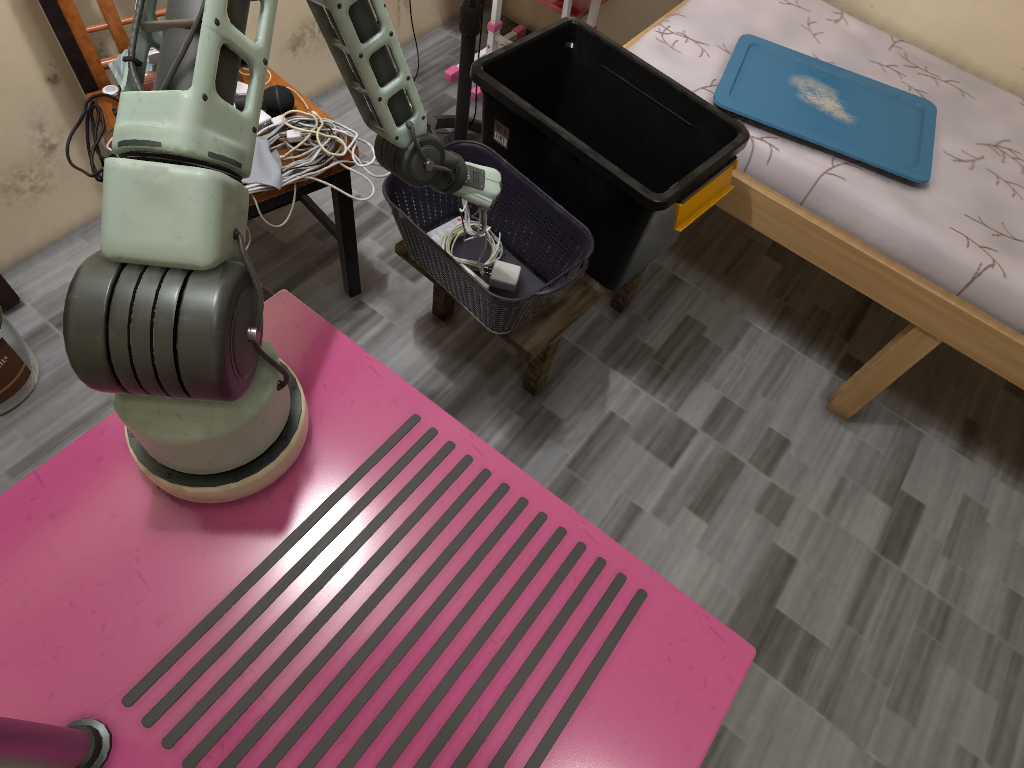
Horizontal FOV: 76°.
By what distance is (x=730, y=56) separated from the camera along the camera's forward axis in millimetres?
1506

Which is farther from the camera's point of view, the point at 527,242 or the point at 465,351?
the point at 465,351

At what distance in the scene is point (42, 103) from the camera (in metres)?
1.396

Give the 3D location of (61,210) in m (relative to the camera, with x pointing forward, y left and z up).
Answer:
(1.574, 1.090, 0.420)

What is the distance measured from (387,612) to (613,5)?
211.5 centimetres

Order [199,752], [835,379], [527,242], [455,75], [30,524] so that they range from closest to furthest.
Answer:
[199,752]
[30,524]
[527,242]
[835,379]
[455,75]

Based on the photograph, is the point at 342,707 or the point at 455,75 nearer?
the point at 342,707

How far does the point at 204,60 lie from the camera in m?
0.541

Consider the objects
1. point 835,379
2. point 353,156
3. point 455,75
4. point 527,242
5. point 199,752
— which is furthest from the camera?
point 455,75

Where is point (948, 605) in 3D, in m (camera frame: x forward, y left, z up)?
(1.439, -0.965, -0.490)

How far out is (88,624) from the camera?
639mm

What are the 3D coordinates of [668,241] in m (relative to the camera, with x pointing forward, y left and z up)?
(1.416, -0.341, 0.310)

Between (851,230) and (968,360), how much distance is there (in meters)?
0.797

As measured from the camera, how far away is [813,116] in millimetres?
1401

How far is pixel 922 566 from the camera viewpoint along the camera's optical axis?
1.480 metres

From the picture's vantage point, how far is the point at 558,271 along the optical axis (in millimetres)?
1319

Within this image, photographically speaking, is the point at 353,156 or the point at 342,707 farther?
the point at 353,156

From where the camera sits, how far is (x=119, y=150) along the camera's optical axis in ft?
1.803

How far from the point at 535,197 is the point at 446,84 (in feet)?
3.618

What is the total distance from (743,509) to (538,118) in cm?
96.1

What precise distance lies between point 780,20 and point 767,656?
1.498 m

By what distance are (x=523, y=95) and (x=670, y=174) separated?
1.174 feet

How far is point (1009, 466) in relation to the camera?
1.658m
